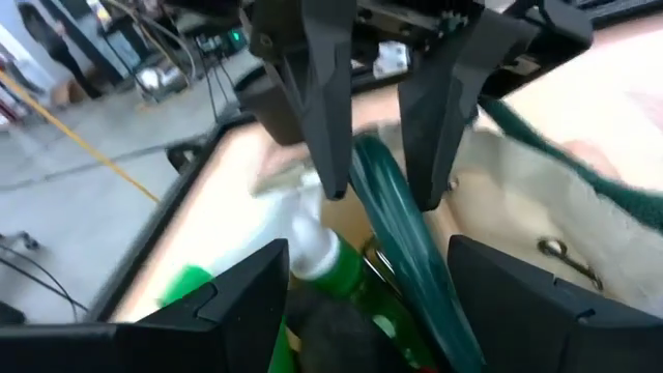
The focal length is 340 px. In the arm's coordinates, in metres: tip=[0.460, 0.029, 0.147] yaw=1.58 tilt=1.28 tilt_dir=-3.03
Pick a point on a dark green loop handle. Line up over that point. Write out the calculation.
Dark green loop handle: at (399, 249)
Spot straight below the gripper: below the image
Error right in the image ≈ 0.010 m
Error up in the image ≈ 0.007 m
Image right, in the arm's axes = (cos(yaw), sin(yaw)) = (cos(1.58), sin(1.58)) = (-0.009, 1.000)
Image up, in the arm's axes = (-sin(yaw), cos(yaw)) = (-1.000, -0.009)
Move = error right × image right + error up × image up = 0.010 × (-0.009, 1.000) + 0.007 × (-1.000, -0.009) = (-0.007, 0.010) m
Goal = tip + move = (0.460, 0.029) + (-0.007, 0.010) = (0.453, 0.039) m
Length of the move = √((-0.007)² + 0.010²) = 0.012 m
Lined up before the move (within 0.02 m)? 0.012 < 0.02, so yes
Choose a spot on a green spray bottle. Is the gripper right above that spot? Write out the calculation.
Green spray bottle: at (326, 260)
Spot straight below the gripper: below the image
Error right in the image ≈ -0.022 m
Error up in the image ≈ 0.019 m
Image right, in the arm's axes = (cos(yaw), sin(yaw)) = (cos(1.58), sin(1.58)) = (-0.009, 1.000)
Image up, in the arm's axes = (-sin(yaw), cos(yaw)) = (-1.000, -0.009)
Move = error right × image right + error up × image up = -0.022 × (-0.009, 1.000) + 0.019 × (-1.000, -0.009) = (-0.019, -0.022) m
Goal = tip + move = (0.460, 0.029) + (-0.019, -0.022) = (0.441, 0.007) m
Length of the move = √((-0.019)² + (-0.022)²) = 0.029 m
Lined up (within 0.02 m)? 0.029 ≥ 0.02, so no
